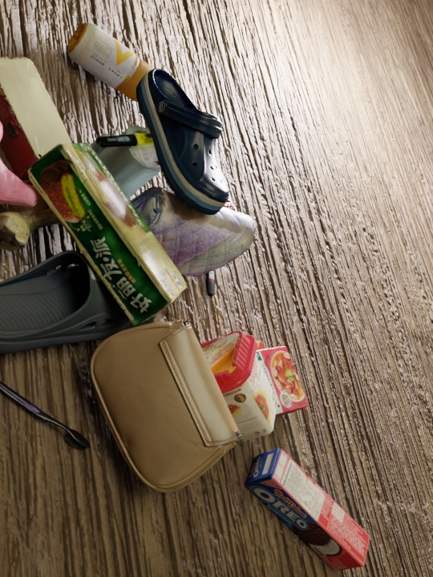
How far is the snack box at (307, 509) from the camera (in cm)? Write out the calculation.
Opposite edges: (255, 457), (363, 565)
Physical size ≈ 22.3 cm
Size in pixels = √((363 - 255)² + (565 - 457)²) = 153 px
Focal length ≈ 740 px
Depth = focal length × physical size / size in pixels = 740 × 22.3 / 153 = 107.9 cm
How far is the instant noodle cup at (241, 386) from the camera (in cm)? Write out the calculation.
Opposite edges: (225, 334), (264, 436)
Physical size ≈ 15.3 cm
Size in pixels = √((264 - 225)² + (436 - 334)²) = 109 px
Depth = focal length × physical size / size in pixels = 740 × 15.3 / 109 = 103.9 cm
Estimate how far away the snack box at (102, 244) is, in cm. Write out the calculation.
Opposite edges: (51, 149), (163, 308)
Physical size ≈ 25.0 cm
Size in pixels = √((163 - 51)² + (308 - 149)²) = 194 px
Depth = focal length × physical size / size in pixels = 740 × 25.0 / 194 = 95.4 cm
